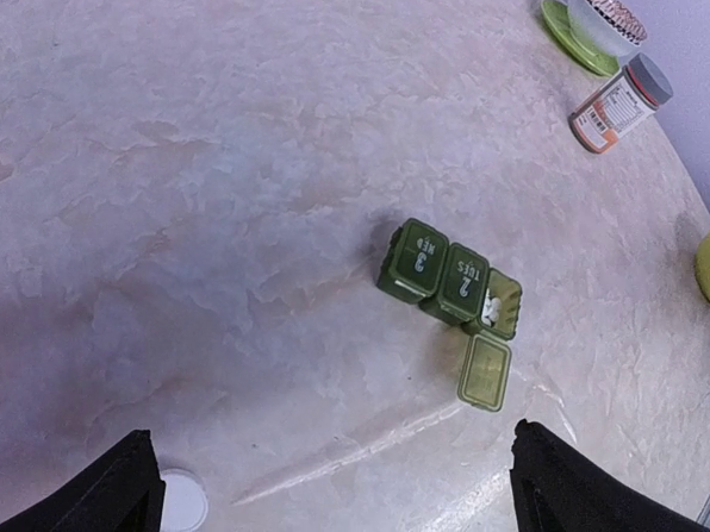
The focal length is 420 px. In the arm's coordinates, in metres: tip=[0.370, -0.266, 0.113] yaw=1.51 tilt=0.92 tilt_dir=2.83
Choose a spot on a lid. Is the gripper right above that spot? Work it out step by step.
Lid: at (489, 356)
Spot straight below the gripper: (265, 441)
Error right in the picture ≈ 0.118 m
Error up in the picture ≈ 0.040 m
Picture right, in the arm's axes = (cos(yaw), sin(yaw)) = (cos(1.51), sin(1.51)) = (0.061, 0.998)
Picture up, in the arm's axes = (-sin(yaw), cos(yaw)) = (-0.998, 0.061)
Move = error right · picture right + error up · picture up = 0.118 · (0.061, 0.998) + 0.040 · (-0.998, 0.061) = (-0.033, 0.120) m
Target = tip + move = (0.370, -0.266) + (-0.033, 0.120) = (0.337, -0.146) m
Length of the move = √((-0.033)² + 0.120²) = 0.124 m
Lined up (within 0.02 m)? 0.124 ≥ 0.02, so no
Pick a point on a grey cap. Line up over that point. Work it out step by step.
Grey cap: at (651, 79)
Spot straight below the gripper: (265, 441)
Error right in the picture ≈ 0.296 m
Error up in the picture ≈ 0.250 m
Picture right, in the arm's axes = (cos(yaw), sin(yaw)) = (cos(1.51), sin(1.51)) = (0.061, 0.998)
Picture up, in the arm's axes = (-sin(yaw), cos(yaw)) = (-0.998, 0.061)
Move = error right · picture right + error up · picture up = 0.296 · (0.061, 0.998) + 0.250 · (-0.998, 0.061) = (-0.231, 0.311) m
Target = tip + move = (0.370, -0.266) + (-0.231, 0.311) = (0.139, 0.045) m
Length of the move = √((-0.231)² + 0.311²) = 0.387 m
Already lined up (within 0.02 m)? 0.387 ≥ 0.02, so no
